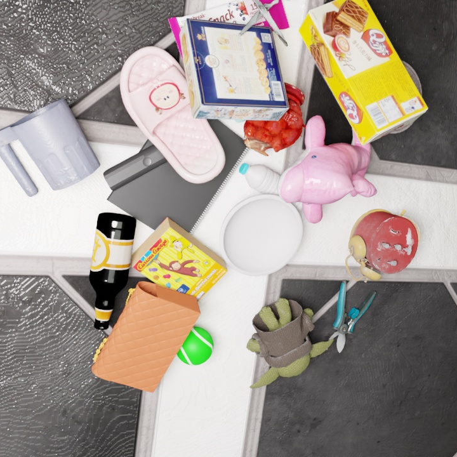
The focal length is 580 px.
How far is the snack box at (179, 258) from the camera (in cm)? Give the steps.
Opposite edges: (146, 239), (210, 288)
True size ≈ 13.2 cm
Apparent size = √((210 - 146)² + (288 - 239)²) = 81 px
Distance from the camera = focal length · true size / apparent size = 580 · 13.2 / 81 = 94.5 cm
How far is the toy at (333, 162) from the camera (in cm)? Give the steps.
Opposite edges: (355, 135), (307, 221)
True size ≈ 16.3 cm
Apparent size = √((355 - 307)² + (221 - 135)²) = 98 px
Distance from the camera = focal length · true size / apparent size = 580 · 16.3 / 98 = 96.5 cm
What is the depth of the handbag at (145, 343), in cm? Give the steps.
Opposite edges: (172, 289), (117, 383)
True size ≈ 17.7 cm
Apparent size = √((172 - 117)² + (383 - 289)²) = 109 px
Distance from the camera = focal length · true size / apparent size = 580 · 17.7 / 109 = 94.2 cm
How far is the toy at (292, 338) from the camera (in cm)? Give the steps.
Opposite edges: (284, 298), (284, 377)
True size ≈ 14.4 cm
Apparent size = 377 - 298 = 79 px
Distance from the camera = focal length · true size / apparent size = 580 · 14.4 / 79 = 105.7 cm
